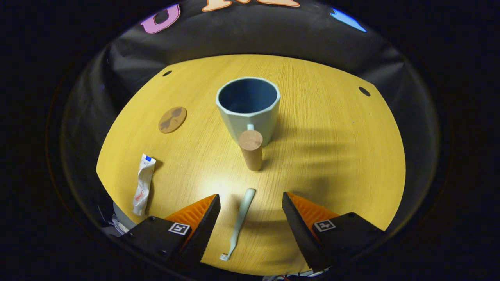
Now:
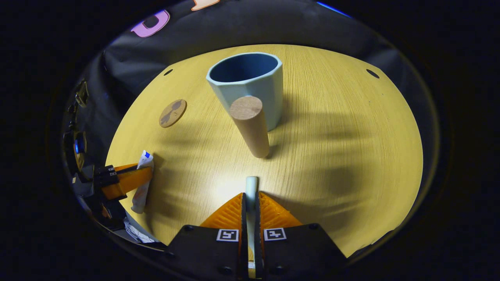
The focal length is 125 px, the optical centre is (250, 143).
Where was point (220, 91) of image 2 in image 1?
[228, 119]
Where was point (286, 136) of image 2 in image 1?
[275, 152]
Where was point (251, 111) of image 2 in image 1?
[254, 143]
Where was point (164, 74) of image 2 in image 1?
[163, 74]
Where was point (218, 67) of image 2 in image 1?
[225, 91]
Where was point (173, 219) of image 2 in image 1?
hidden
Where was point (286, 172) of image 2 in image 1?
[273, 182]
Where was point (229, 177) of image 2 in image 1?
[226, 184]
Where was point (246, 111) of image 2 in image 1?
[251, 144]
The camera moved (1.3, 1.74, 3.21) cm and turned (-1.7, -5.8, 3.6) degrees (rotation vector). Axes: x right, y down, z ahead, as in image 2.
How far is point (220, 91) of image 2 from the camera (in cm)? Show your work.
Match in image 1: (228, 119)
Lens distortion: too large to triangulate
Depth by eye ≈ 10.0 cm
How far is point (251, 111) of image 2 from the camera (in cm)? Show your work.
Match in image 1: (254, 143)
Lens distortion: too large to triangulate
Depth by eye ≈ 7.1 cm
